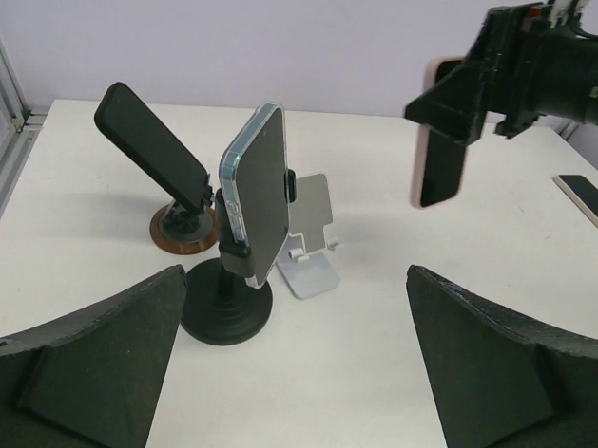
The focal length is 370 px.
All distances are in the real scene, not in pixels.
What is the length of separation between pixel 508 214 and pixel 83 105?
0.773 meters

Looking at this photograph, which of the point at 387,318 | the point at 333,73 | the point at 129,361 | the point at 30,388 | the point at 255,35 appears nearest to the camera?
the point at 30,388

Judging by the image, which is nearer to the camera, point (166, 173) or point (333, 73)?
point (166, 173)

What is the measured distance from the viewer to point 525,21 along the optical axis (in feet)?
0.866

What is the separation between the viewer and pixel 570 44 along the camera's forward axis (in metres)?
0.266

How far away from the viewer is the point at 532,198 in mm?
694

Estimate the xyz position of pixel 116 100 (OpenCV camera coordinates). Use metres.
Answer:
(-0.179, -0.122, 0.365)

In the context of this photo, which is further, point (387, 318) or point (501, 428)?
point (387, 318)

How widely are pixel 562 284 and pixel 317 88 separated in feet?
1.772

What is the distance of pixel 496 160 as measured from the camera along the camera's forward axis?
0.763m

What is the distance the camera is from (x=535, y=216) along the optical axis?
657 millimetres

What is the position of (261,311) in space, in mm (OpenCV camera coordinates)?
(-43, 101, 428)

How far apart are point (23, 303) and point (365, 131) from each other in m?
0.624

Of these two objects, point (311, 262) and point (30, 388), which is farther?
point (311, 262)

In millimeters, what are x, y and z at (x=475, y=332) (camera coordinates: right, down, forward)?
(44, 27, 91)

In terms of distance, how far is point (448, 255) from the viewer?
555 millimetres

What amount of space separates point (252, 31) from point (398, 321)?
20.56 inches

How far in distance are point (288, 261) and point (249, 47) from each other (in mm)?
400

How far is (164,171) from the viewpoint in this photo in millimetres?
396

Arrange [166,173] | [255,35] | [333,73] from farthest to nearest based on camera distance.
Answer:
[333,73] > [255,35] > [166,173]

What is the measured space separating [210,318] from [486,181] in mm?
572

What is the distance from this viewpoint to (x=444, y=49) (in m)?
0.720

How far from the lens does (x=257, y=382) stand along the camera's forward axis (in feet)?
1.259
